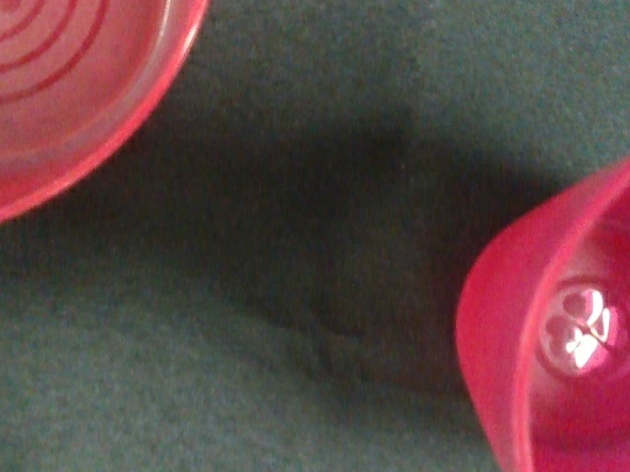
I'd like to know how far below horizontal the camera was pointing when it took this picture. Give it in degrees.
89
